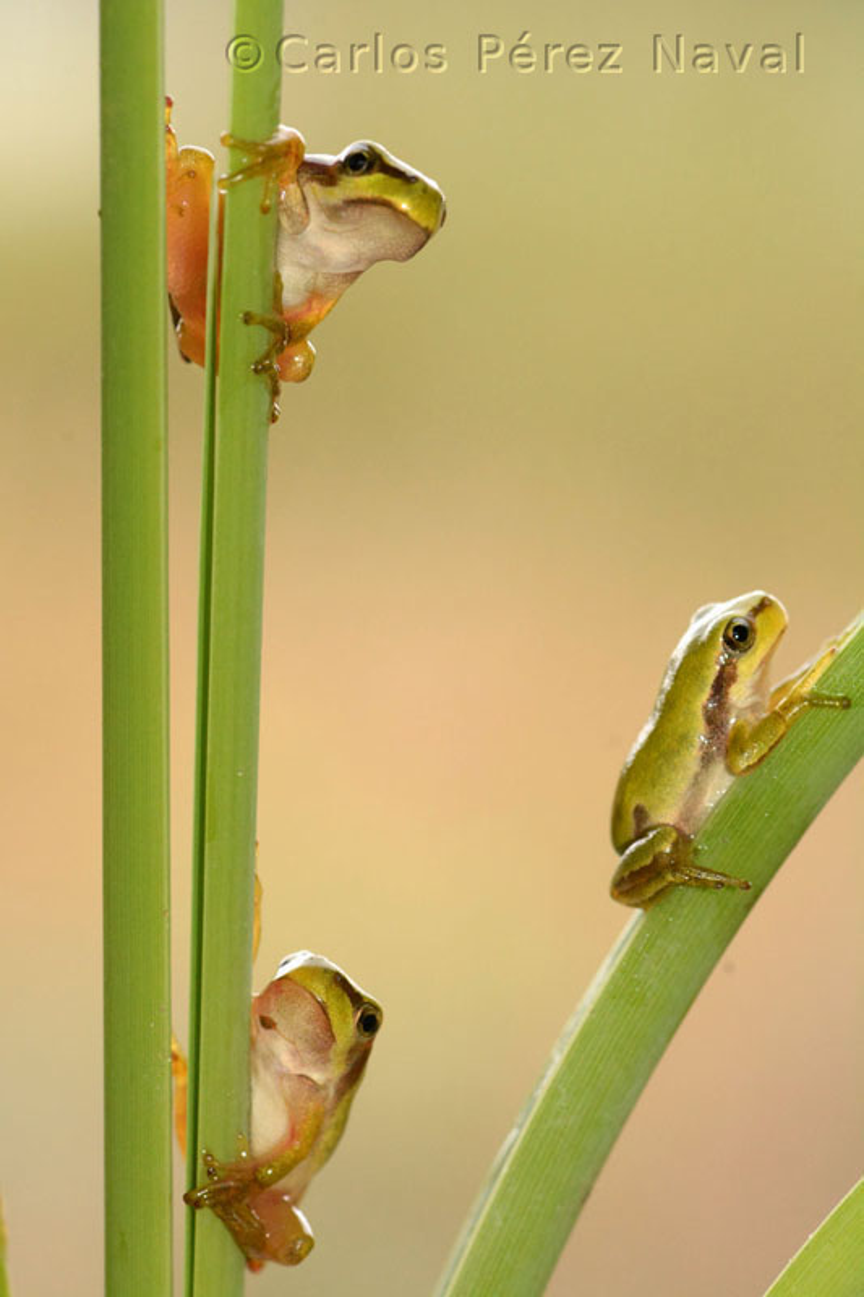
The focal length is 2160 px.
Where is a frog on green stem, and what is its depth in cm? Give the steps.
Location: (289, 1103)
Edges: (250, 1268), (328, 960)
Size in the image = √((328 - 250)² + (1268 - 960)²) = 318 px
True size ≈ 1.8 cm
Depth = focal length × true size / size in the image = 2160 × 1.8 / 318 = 12.2 cm
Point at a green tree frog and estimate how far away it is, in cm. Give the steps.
Location: (308, 235)
Edges: (169, 274), (435, 187)
Size in the image = √((435 - 169)² + (274 - 187)²) = 280 px
True size ≈ 1.6 cm
Depth = focal length × true size / size in the image = 2160 × 1.6 / 280 = 12.3 cm
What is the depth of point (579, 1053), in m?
0.109
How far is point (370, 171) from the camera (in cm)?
13.1
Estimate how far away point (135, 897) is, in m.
0.101
